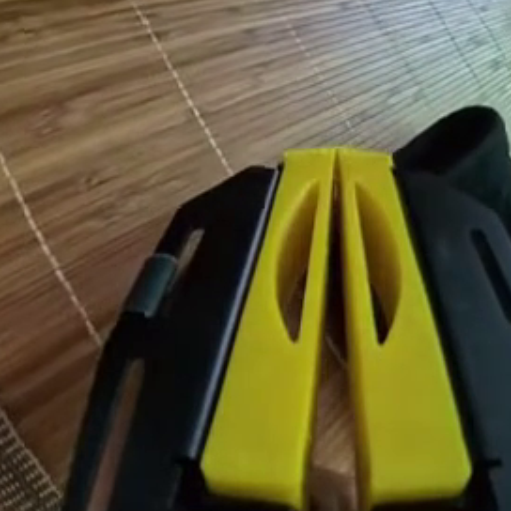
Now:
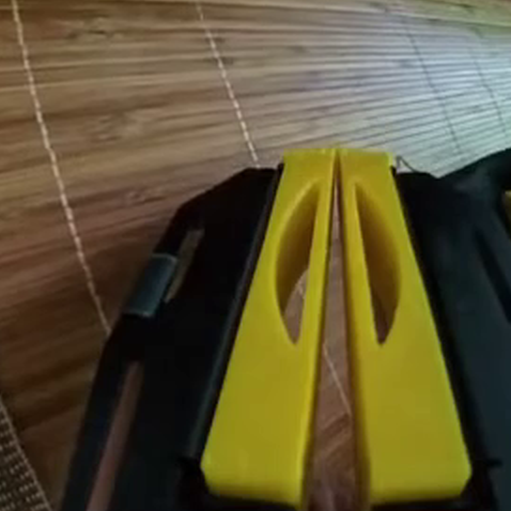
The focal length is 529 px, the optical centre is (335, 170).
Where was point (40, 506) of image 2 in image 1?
[50, 495]
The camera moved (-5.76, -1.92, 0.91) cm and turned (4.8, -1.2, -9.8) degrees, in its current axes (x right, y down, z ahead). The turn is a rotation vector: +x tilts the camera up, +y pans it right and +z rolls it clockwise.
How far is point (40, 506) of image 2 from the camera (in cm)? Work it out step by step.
In image 1: (50, 495)
Lens distortion: too large to triangulate
Depth ≈ 44.4 cm
